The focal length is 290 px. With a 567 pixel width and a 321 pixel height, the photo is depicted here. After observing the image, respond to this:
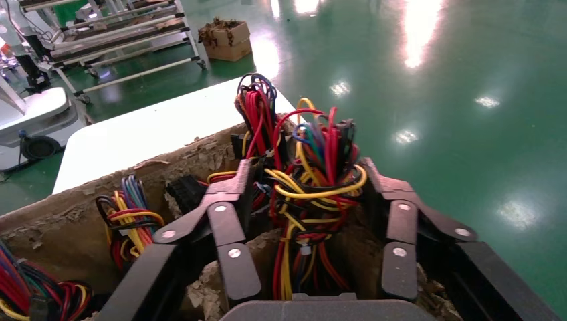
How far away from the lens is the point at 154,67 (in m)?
2.929

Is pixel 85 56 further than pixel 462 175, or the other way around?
pixel 85 56

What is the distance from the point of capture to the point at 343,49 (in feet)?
8.665

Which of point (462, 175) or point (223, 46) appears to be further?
point (223, 46)

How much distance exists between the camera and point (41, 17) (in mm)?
2458

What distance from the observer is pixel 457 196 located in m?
1.371

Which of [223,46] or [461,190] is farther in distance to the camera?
[223,46]

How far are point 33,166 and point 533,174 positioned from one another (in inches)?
115.76

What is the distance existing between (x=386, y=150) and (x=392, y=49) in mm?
1292

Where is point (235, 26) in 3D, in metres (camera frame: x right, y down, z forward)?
(-0.467, -1.248, 2.642)

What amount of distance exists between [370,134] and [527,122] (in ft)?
2.875

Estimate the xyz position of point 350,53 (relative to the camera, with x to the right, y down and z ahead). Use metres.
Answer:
(0.561, -0.973, 2.564)

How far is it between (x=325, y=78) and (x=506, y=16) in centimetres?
185.5

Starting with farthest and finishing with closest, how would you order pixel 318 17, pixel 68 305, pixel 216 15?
pixel 216 15, pixel 318 17, pixel 68 305

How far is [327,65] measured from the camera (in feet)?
8.097

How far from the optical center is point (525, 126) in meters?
1.628

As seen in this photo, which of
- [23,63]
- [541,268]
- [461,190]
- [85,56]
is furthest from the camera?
[85,56]

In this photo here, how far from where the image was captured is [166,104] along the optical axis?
866 mm

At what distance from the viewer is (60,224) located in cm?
21.0

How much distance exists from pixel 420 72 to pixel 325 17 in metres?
1.571

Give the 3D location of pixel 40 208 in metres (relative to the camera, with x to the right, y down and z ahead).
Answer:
(-0.171, 0.032, 0.201)

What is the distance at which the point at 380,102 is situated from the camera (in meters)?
1.985

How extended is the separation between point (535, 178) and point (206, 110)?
1531 millimetres
